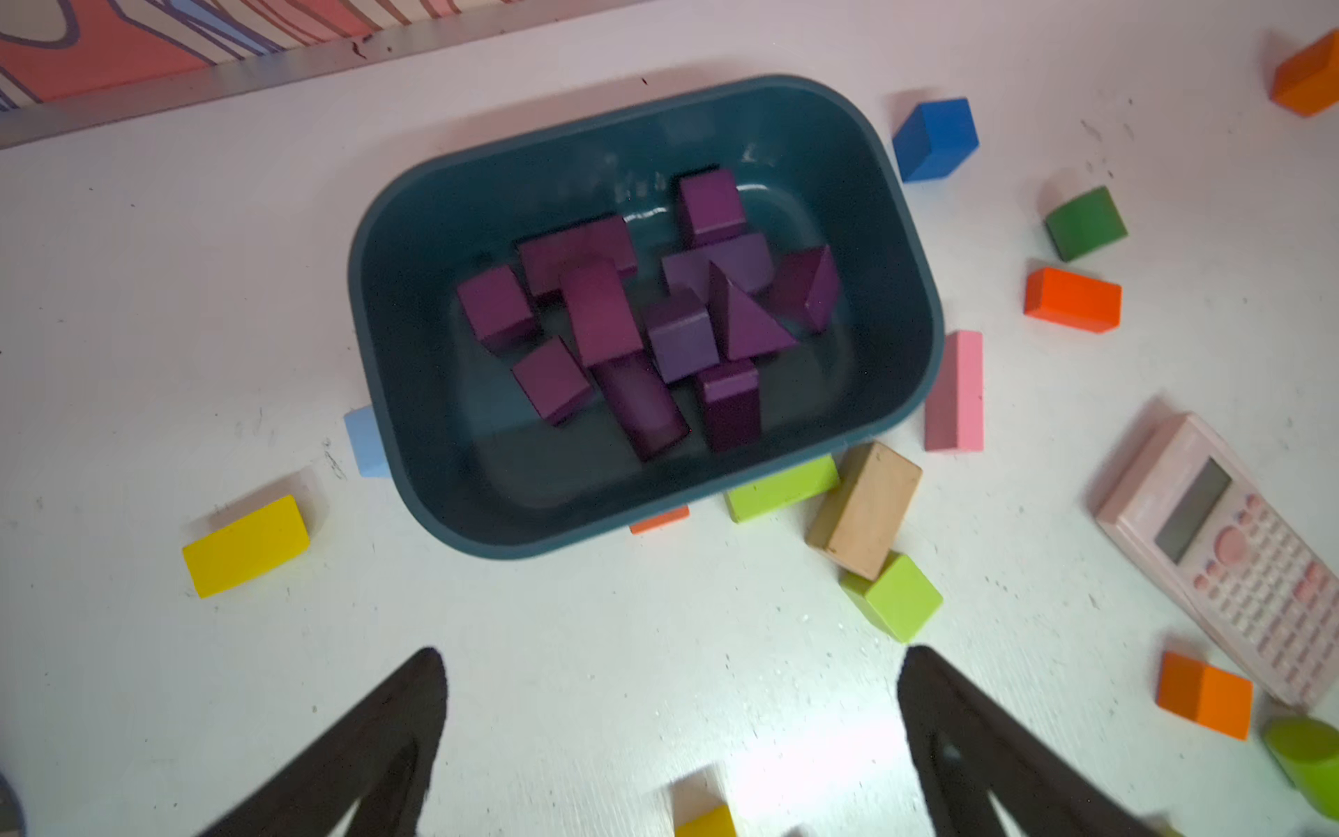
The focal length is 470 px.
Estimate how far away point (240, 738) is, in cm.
22.3
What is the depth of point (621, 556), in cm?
24.7
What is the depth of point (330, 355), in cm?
24.9
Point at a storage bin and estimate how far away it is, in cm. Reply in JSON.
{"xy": [428, 239], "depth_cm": 23.0}
